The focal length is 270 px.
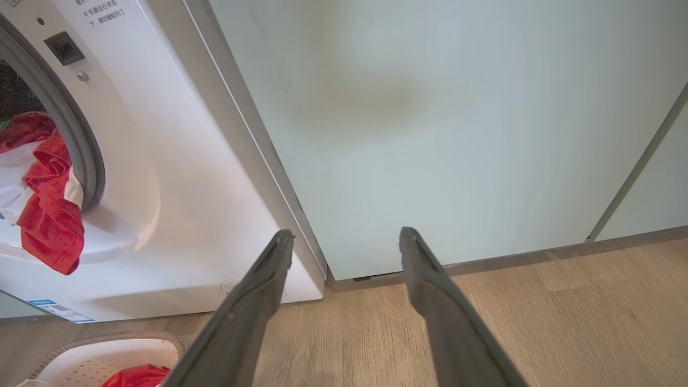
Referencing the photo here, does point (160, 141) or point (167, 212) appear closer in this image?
point (160, 141)

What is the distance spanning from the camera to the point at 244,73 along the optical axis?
21.2 cm

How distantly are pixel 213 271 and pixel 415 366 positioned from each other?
35.5 centimetres

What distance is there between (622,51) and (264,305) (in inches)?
13.33

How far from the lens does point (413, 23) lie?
0.634ft

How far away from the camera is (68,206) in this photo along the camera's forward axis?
11.38 inches

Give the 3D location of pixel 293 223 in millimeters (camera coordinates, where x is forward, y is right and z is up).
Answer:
(361, -68, -40)

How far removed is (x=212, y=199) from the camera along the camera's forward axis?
303mm

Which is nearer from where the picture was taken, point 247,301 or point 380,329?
point 247,301

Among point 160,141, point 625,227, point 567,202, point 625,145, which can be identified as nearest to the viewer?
point 160,141

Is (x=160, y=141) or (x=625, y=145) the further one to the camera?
(x=625, y=145)

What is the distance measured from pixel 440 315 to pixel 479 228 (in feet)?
1.144

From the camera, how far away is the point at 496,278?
494 millimetres

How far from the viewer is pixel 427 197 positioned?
325 millimetres

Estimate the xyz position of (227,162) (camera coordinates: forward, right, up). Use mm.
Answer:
(267, -117, 33)

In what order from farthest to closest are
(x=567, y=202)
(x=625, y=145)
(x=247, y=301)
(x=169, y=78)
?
(x=567, y=202) → (x=625, y=145) → (x=169, y=78) → (x=247, y=301)

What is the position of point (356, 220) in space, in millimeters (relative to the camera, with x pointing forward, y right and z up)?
(347, 18, -34)

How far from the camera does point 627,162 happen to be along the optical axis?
0.985 ft

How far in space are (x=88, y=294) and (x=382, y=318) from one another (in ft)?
1.800

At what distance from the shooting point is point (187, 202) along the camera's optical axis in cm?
30.5

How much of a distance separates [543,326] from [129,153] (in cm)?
63.3

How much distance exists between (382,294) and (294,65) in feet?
1.451

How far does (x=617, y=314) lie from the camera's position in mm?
406
